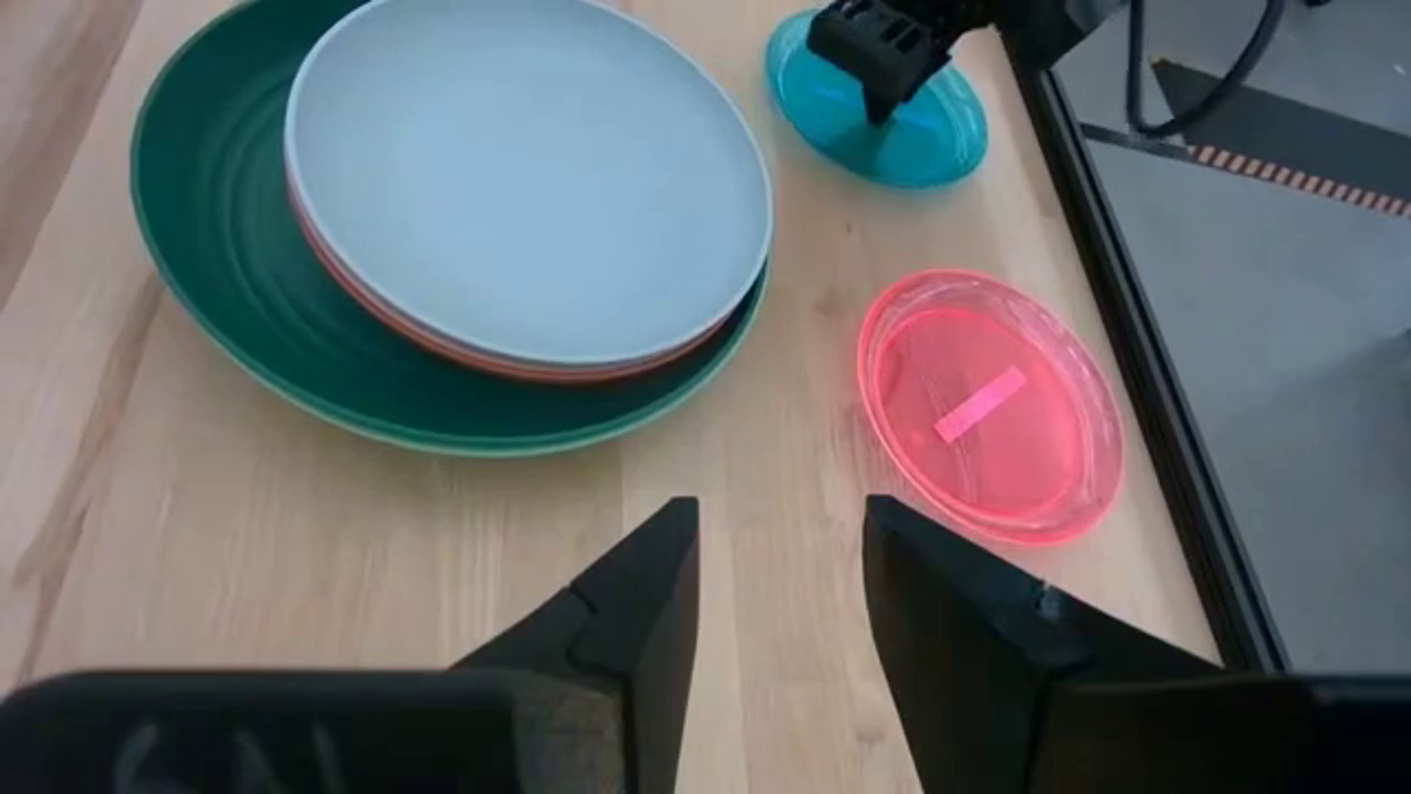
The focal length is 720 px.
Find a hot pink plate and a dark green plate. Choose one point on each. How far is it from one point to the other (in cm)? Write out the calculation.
Hot pink plate: pixel (986, 395), depth: about 37.4 cm
Dark green plate: pixel (252, 285), depth: about 25.8 cm
Difference across the image: about 31.4 cm
Depth difference = 37.4 - 25.8 = 11.6 cm
Distance = sqrt(difference across the image^2 + depth difference^2) = sqrt(31.4^2 + 11.6^2) = 33.5 cm
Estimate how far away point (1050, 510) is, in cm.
34.7
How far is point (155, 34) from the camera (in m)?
0.328
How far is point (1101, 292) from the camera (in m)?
0.437
